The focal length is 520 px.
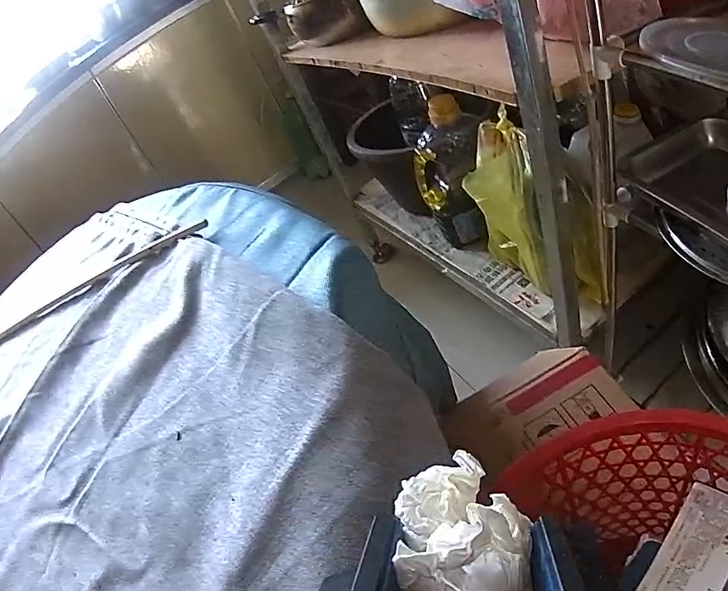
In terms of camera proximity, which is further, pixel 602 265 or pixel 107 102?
pixel 107 102

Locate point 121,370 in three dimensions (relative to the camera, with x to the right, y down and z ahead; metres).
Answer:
(-0.195, 0.050, 0.382)

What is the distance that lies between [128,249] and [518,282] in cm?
58.2

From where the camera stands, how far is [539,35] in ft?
1.364

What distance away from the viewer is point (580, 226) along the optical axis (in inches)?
24.50

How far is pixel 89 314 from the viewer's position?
46.8 cm

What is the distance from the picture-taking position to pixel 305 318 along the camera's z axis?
1.010 ft

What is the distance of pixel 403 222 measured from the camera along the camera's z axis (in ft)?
3.447

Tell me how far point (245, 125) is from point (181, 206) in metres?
1.118

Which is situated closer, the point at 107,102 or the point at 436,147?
the point at 436,147

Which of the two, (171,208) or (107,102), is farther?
(107,102)

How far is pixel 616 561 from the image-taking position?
0.958 feet

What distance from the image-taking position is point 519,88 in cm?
45.8

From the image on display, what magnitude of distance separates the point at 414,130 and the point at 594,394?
28.59 inches

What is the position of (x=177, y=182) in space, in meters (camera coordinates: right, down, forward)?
(-0.582, -0.365, 1.527)

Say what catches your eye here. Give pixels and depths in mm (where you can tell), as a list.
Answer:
- crumpled white tissue ball (463, 563): 96 mm
- metal rack (537, 100): 455 mm
- grey-clothed round table (141, 461): 308 mm
- red mesh trash basket (641, 470)
- cardboard box (547, 394): 434 mm
- paper slip (691, 546): 224 mm

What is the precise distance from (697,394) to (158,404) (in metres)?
0.769

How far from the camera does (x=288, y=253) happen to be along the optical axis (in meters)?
0.386
